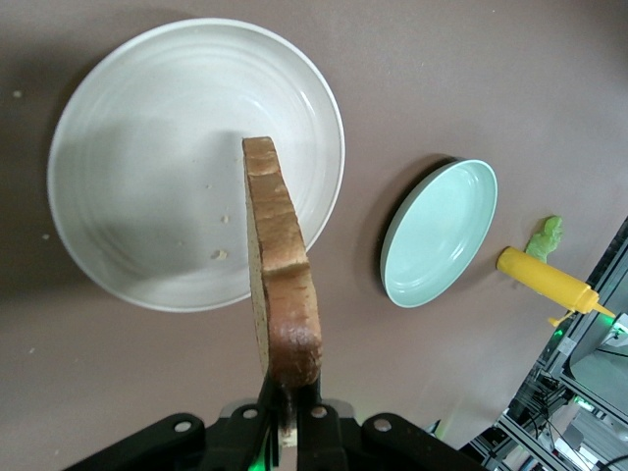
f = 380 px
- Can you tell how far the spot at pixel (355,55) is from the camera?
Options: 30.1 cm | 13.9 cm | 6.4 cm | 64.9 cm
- 30.1 cm
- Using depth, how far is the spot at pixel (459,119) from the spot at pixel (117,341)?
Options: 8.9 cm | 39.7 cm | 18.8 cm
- 39.7 cm
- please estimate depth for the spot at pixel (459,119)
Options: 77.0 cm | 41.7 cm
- 41.7 cm
